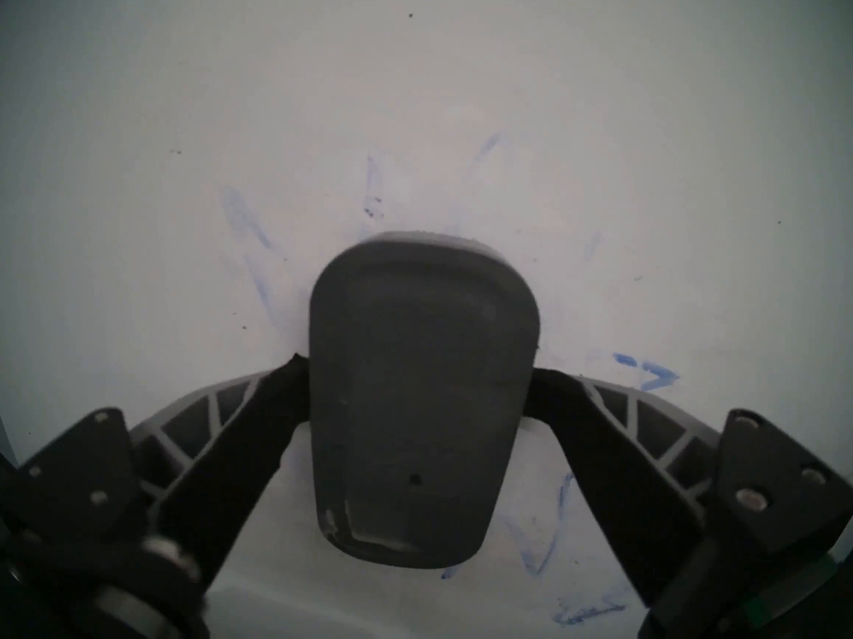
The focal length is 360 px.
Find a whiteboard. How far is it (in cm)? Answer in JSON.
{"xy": [418, 86], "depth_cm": 9.0}
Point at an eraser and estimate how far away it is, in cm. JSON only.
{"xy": [421, 397], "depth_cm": 9.3}
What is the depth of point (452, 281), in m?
0.083
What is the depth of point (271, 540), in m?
0.155
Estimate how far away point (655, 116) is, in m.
0.088
